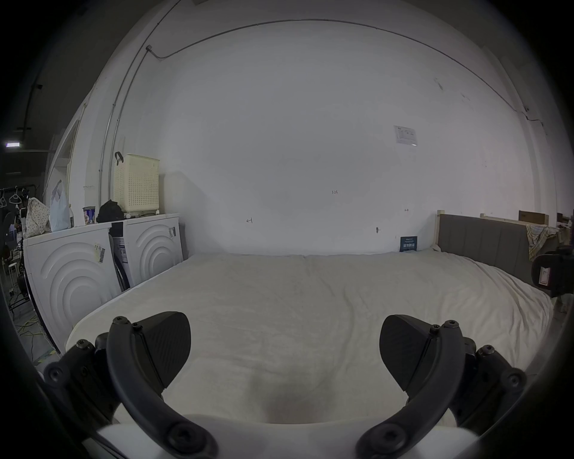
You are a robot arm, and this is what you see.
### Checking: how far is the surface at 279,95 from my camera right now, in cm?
111.0 cm

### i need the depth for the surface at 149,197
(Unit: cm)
108.8 cm

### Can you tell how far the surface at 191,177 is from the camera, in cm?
127.9 cm

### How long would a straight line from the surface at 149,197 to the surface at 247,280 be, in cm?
112.7 cm

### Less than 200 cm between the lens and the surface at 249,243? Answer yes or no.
Yes

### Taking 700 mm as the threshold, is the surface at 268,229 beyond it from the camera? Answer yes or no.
Yes

